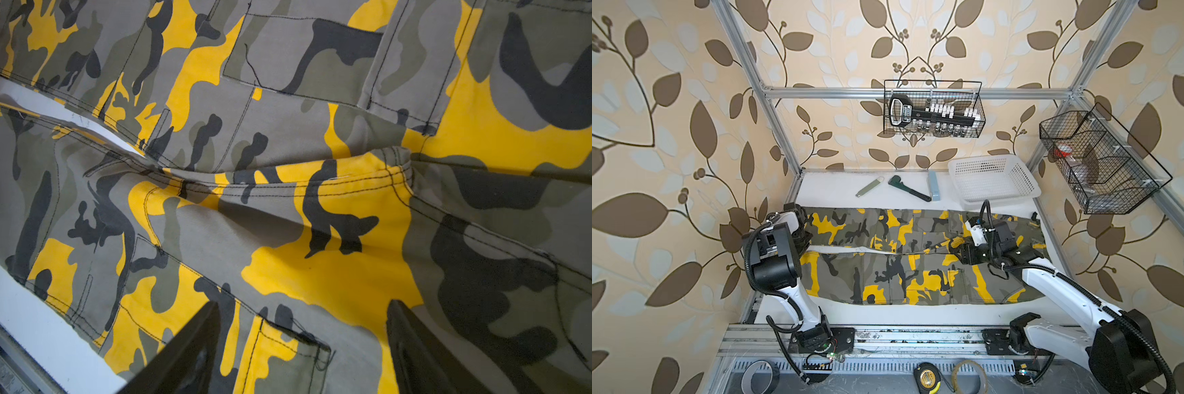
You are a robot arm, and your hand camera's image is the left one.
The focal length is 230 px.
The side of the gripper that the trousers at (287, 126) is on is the left.
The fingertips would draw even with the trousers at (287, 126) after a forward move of 0.14 m.
